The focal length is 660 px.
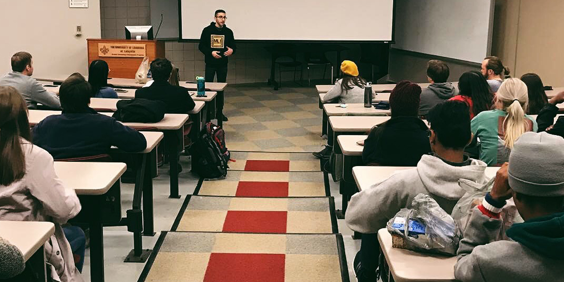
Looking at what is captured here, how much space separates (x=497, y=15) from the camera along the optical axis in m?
9.43

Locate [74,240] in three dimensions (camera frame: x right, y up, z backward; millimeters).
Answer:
(-997, -476, -3138)

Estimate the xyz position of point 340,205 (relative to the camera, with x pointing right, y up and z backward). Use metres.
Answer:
(0.47, -0.52, -5.29)

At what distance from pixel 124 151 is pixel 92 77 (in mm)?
2148

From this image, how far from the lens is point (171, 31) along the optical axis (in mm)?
10719

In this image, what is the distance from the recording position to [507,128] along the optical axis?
3.81 m

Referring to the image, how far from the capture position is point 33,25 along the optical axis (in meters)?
9.36

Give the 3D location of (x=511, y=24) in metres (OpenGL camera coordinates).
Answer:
(3.18, 1.61, -9.11)

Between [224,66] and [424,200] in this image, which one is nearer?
[424,200]

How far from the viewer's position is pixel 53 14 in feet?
30.8

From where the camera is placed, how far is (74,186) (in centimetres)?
315

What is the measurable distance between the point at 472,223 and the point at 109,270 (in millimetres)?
2521

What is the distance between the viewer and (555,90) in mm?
7155

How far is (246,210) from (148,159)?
1.16 m

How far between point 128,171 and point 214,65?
4.61 m

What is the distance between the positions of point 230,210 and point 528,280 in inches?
137

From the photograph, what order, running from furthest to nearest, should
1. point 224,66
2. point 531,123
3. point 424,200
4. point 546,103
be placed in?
1. point 224,66
2. point 546,103
3. point 531,123
4. point 424,200

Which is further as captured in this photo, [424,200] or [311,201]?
[311,201]

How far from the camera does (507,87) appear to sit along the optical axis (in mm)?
3963

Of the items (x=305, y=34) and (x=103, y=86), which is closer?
(x=103, y=86)

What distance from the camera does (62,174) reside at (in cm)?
334

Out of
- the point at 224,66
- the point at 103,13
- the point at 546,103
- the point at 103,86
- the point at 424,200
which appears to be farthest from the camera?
the point at 103,13

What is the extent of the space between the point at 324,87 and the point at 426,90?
75.5 inches
